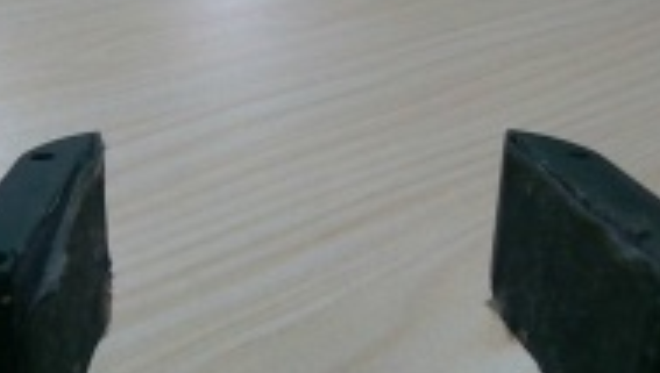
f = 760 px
1. Let me know the depth of the spot at pixel column 556, row 71.
Relative to the camera, the spot at pixel column 556, row 71 sits at a depth of 30.2 centimeters.
2. Work out how far the spot at pixel column 253, row 291 is from the camera's viewpoint.
Seen from the camera, the spot at pixel column 253, row 291 lies at a depth of 18.8 centimeters.
3. How far away from the viewer does the spot at pixel column 33, row 259 sit?
In camera coordinates, the spot at pixel column 33, row 259 has a depth of 7.3 centimeters.
4. Estimate the distance from the camera to the spot at pixel column 574, row 263.
The spot at pixel column 574, row 263 lies at roughly 8.7 centimeters from the camera.
